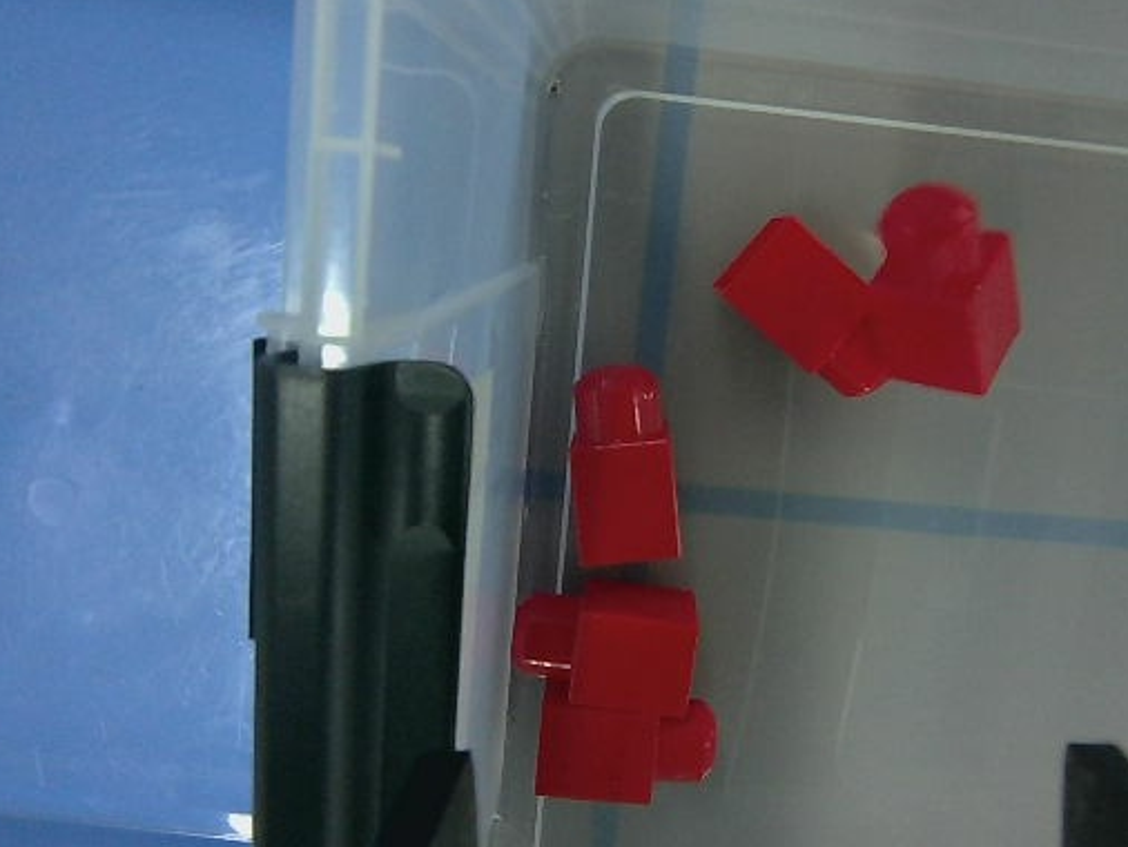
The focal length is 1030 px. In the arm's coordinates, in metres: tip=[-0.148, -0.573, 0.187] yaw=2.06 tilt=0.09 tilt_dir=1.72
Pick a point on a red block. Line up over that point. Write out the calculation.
Red block: at (620, 455)
Where the gripper would land: (683, 521)
Offset right in the picture ≈ -0.018 m
Offset up in the picture ≈ 0.021 m
Picture right, in the arm's axes = (cos(yaw), sin(yaw)) = (cos(2.06), sin(2.06)) = (-0.470, 0.883)
Picture up, in the arm's axes = (-sin(yaw), cos(yaw)) = (-0.883, -0.470)
Move = offset right * picture right + offset up * picture up = -0.018 * (-0.470, 0.883) + 0.021 * (-0.883, -0.470) = (-0.010, -0.026) m
Goal = tip + move = (-0.148, -0.573) + (-0.010, -0.026) = (-0.158, -0.599) m
Length of the move = sqrt((-0.010)^2 + (-0.026)^2) = 0.028 m
Already lined up (within 0.02 m)? 0.028 >= 0.02, so no
